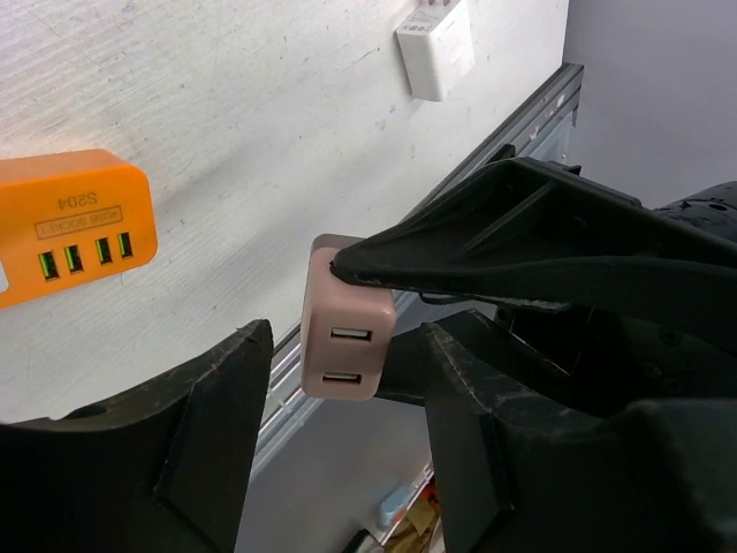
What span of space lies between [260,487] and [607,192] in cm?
40.3

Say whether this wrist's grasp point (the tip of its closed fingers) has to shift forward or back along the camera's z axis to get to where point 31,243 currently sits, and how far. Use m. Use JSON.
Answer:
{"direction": "forward", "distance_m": 0.026}

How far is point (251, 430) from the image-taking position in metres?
0.128

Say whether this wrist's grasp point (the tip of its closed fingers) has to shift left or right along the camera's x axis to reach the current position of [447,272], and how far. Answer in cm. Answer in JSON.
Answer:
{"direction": "right", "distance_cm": 3.1}

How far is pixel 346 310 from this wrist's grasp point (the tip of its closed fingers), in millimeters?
18

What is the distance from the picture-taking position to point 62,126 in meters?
0.195

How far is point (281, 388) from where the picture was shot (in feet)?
1.286

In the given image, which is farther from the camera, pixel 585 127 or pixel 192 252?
pixel 585 127

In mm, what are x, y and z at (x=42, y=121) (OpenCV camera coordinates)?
(-134, -67, 188)

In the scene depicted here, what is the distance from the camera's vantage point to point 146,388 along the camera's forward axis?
90 millimetres

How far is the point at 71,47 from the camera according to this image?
7.33 inches

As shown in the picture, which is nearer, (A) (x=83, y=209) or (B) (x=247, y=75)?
(A) (x=83, y=209)

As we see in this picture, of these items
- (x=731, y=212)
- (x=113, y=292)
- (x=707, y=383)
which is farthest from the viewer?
(x=113, y=292)

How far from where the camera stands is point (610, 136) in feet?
2.116

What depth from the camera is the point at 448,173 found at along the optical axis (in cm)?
46.3

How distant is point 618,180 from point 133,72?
27.21 inches

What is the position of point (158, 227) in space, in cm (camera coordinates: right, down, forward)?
(-11.0, -2.9, 24.6)

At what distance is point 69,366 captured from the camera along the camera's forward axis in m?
0.238

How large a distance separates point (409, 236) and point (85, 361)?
0.651 feet

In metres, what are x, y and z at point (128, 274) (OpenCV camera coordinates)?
(-0.125, -0.003, 0.243)

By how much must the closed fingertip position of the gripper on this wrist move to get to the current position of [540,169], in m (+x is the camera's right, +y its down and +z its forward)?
(0.068, -0.055, 0.006)

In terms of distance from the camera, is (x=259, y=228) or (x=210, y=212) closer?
(x=210, y=212)

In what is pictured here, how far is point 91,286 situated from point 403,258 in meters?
0.177

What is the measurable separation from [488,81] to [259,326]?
41.1cm

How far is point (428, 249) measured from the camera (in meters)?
0.145

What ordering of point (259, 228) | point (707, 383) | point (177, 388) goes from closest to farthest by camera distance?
point (177, 388), point (707, 383), point (259, 228)

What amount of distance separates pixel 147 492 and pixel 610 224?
0.140 m
